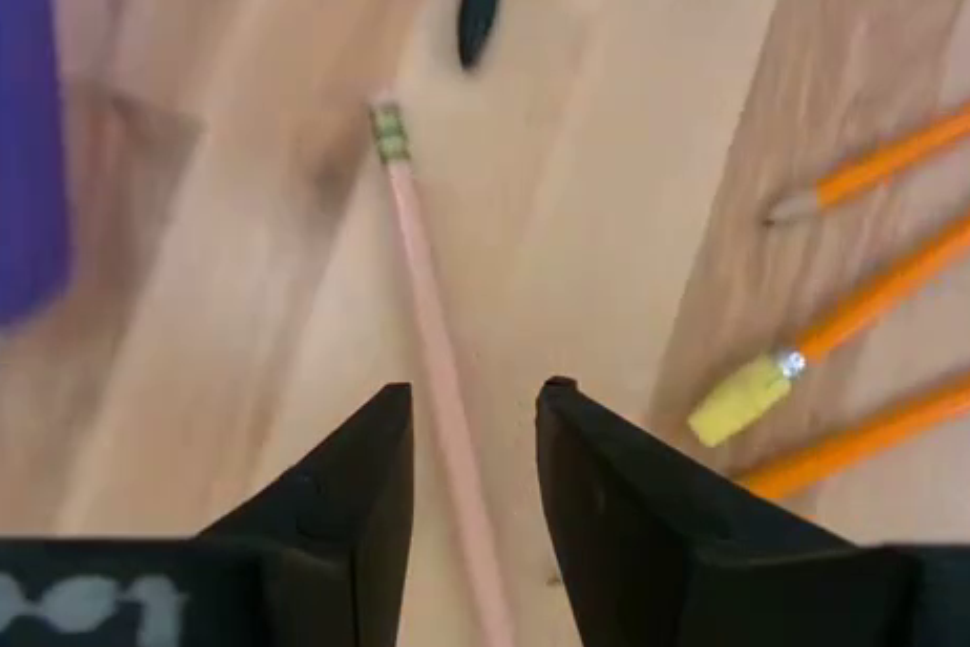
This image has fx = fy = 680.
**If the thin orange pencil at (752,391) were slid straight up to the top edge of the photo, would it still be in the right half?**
yes

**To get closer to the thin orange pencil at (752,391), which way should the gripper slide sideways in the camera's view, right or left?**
right

